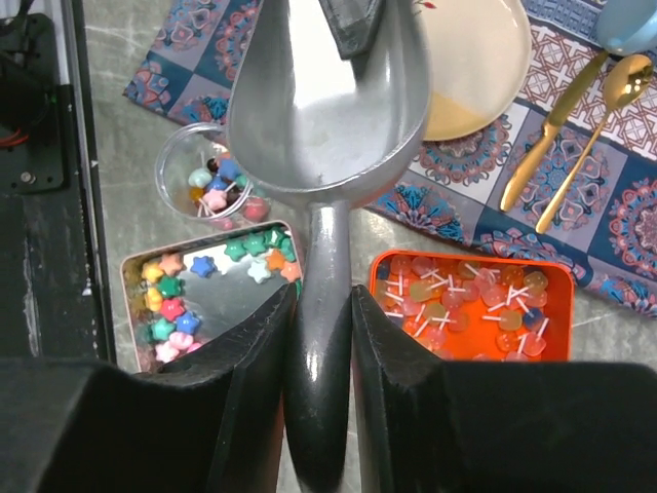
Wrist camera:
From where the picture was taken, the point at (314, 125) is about 16.6 centimetres away.
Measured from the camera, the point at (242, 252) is 41.8 centimetres away.
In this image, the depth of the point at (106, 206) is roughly 43.9 centimetres.
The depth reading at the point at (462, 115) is 42.4 centimetres.
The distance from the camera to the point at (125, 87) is 44.5 centimetres.
